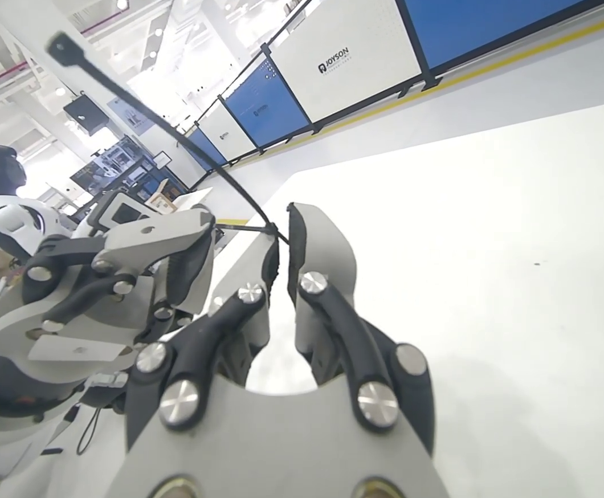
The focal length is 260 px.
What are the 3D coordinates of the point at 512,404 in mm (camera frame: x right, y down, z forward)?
(136, 99, 175)

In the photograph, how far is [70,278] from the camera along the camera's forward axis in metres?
0.122

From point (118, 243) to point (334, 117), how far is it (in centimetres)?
314.4

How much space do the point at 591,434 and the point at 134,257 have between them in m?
0.257

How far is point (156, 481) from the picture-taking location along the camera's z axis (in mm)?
51

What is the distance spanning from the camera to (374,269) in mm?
315

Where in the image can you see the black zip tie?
(178, 137)

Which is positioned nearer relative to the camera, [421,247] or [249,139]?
[421,247]

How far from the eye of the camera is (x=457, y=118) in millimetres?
1597

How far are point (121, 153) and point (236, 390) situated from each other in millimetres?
4736

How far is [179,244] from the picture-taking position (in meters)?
0.122

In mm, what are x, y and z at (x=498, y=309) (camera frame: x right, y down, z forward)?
(158, 47, 210)

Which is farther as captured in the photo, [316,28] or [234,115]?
[234,115]

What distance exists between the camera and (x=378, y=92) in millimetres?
2354

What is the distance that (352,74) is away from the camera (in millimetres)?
2321

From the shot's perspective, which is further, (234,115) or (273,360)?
(234,115)

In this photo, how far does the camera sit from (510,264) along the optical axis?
8.85 inches

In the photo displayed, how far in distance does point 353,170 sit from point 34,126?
230.36 inches
